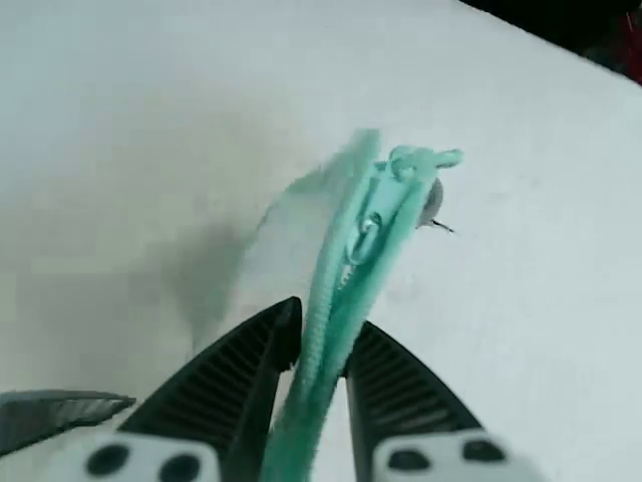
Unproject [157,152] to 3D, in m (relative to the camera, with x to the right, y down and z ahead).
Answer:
(-0.136, -0.069, 0.353)

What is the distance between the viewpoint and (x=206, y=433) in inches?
3.22

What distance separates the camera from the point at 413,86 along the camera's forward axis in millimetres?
385

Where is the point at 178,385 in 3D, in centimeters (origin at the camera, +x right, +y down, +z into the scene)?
(-3.2, 3.0, 9.5)

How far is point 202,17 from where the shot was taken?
1.252ft

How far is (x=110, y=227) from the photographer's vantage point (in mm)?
336

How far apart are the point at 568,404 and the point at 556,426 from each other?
1.9 cm

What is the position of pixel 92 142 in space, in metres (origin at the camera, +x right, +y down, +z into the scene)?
(-0.184, -0.076, 0.350)

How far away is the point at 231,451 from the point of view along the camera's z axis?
3.09 inches

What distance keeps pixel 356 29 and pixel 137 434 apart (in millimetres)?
383

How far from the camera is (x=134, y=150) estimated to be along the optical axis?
1.152ft

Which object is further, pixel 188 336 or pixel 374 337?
pixel 188 336

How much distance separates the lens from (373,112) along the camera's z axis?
0.376 m

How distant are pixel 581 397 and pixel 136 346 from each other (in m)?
0.328

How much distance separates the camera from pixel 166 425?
83 mm

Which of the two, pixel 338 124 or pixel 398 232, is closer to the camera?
pixel 398 232

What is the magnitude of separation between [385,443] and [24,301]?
1.073 feet

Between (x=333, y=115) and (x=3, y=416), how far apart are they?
29.6 cm

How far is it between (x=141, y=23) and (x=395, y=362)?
38.1 centimetres

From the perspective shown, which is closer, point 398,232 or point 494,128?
point 398,232

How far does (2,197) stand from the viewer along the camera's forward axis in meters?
0.334
